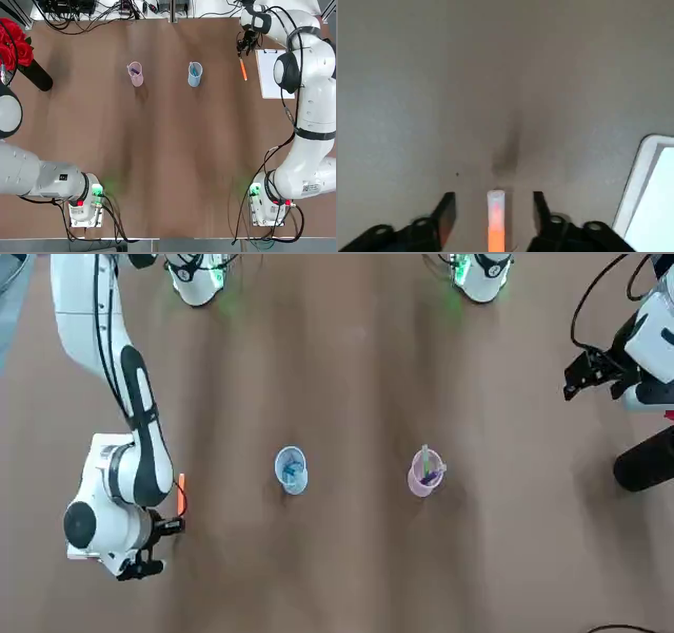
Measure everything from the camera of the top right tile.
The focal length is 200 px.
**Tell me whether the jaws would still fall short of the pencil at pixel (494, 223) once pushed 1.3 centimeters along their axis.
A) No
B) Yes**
B)

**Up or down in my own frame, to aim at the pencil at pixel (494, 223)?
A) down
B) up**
A)

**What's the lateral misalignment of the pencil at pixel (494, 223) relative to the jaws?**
Left 0.3 centimeters.

